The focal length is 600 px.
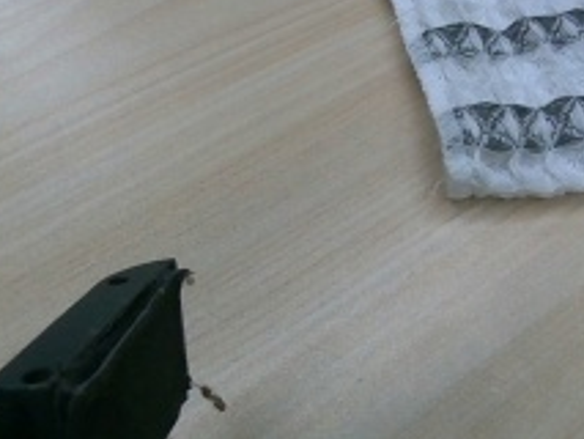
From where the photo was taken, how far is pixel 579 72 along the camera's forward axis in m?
0.160

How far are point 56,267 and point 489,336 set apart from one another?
3.88 inches

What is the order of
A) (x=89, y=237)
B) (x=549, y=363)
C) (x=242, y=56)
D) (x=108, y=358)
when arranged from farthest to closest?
(x=242, y=56) > (x=89, y=237) > (x=549, y=363) > (x=108, y=358)

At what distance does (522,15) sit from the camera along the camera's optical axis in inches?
6.83

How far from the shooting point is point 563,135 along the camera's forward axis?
0.488 feet

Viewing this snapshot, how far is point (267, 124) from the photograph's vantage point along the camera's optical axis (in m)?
0.159

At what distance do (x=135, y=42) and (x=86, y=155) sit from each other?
0.133ft

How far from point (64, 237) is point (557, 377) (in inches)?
4.55

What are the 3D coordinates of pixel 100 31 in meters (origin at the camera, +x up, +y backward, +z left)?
(0.054, -0.183, 0.055)

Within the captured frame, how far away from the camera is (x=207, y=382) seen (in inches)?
4.91

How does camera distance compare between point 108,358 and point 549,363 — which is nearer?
point 108,358

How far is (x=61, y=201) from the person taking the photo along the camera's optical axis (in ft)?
0.498

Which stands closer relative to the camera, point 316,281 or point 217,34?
point 316,281

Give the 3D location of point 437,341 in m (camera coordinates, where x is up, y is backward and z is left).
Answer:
(-0.026, -0.124, -0.031)

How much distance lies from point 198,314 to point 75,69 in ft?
0.277

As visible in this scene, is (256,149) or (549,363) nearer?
(549,363)

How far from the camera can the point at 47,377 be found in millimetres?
68

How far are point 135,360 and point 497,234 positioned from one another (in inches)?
3.57

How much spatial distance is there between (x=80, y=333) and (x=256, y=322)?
0.194 feet

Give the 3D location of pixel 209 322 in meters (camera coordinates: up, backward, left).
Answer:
(-0.022, -0.132, 0.017)

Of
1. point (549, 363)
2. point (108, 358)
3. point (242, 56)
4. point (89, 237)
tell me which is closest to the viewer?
point (108, 358)

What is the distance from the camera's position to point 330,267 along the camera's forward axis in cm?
13.6

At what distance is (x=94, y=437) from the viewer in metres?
0.069
